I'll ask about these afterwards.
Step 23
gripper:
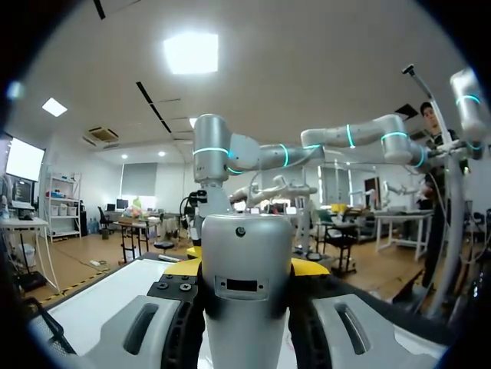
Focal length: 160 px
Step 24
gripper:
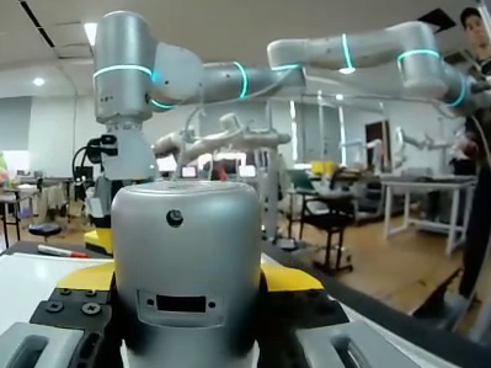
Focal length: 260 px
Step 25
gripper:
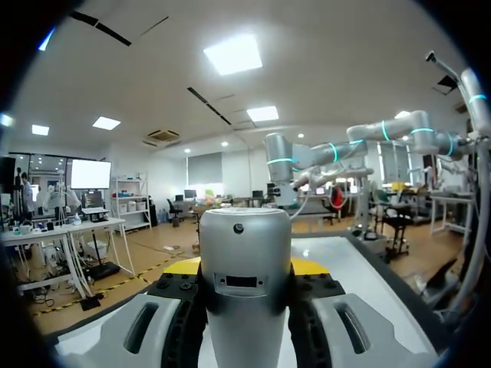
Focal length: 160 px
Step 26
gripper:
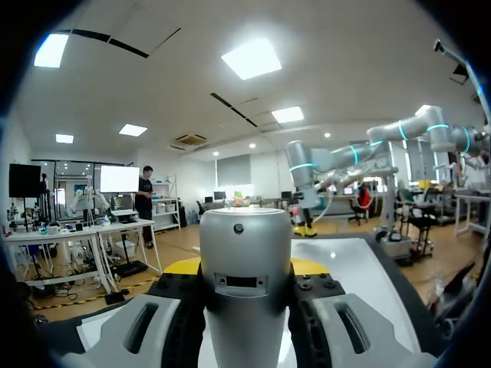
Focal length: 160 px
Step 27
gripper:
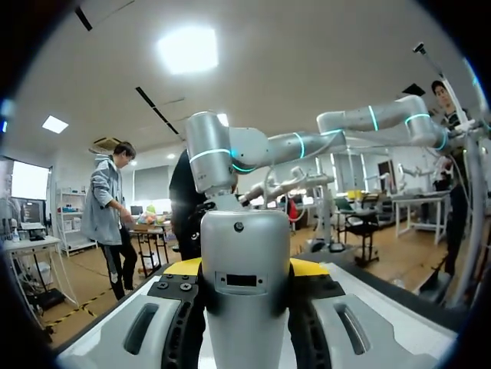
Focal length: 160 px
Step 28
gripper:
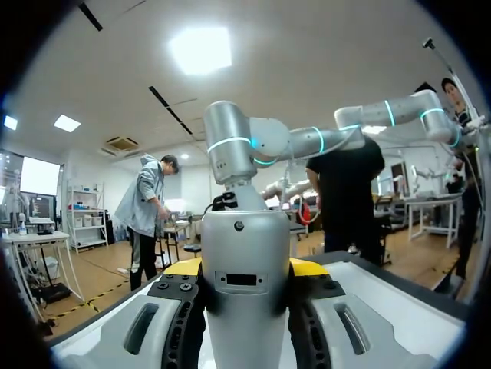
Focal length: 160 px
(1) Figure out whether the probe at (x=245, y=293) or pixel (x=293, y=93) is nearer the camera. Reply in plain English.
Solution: I'd say the probe at (x=245, y=293).
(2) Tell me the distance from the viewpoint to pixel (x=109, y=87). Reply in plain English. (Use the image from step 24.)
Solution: I'd say 0.3 m.
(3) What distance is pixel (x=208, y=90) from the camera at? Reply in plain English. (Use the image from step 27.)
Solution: Roughly 2.1 m.
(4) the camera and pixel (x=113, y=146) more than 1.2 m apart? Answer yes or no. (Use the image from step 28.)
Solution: Yes
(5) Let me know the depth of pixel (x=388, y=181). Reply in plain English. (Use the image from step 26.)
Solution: Close to 1.6 m.
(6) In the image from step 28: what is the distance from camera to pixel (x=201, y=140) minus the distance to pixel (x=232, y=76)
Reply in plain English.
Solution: By about 2.0 m.
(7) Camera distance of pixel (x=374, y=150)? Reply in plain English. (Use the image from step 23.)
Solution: Maybe 3.8 m.
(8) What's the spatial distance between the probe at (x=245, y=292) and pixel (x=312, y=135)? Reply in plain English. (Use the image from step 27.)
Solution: That's roughly 0.6 m.
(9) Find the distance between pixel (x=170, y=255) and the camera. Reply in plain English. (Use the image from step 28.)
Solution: 2.2 m, roughly.
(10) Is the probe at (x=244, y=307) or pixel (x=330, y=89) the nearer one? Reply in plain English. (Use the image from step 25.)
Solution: Looks like the probe at (x=244, y=307).
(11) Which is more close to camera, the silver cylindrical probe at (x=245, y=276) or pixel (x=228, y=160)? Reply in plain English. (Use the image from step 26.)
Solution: The silver cylindrical probe at (x=245, y=276), it seems.
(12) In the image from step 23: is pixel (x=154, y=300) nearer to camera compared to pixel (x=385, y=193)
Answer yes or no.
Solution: Yes
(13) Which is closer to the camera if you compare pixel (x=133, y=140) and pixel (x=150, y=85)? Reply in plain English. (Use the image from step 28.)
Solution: Pixel (x=150, y=85), I think.
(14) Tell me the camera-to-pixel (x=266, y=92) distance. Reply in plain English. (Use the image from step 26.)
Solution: Around 2.4 m.
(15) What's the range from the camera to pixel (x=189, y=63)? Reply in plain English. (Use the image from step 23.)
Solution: Close to 1.4 m.
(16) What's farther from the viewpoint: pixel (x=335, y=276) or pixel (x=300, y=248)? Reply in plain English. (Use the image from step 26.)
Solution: Pixel (x=300, y=248).
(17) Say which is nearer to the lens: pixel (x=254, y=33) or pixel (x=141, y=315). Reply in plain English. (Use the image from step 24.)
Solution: pixel (x=141, y=315)
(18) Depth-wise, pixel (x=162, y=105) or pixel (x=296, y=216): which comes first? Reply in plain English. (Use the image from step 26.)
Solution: Pixel (x=296, y=216) sits closer.
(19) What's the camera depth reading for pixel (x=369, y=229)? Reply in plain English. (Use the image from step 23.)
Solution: It's 3.6 m away.
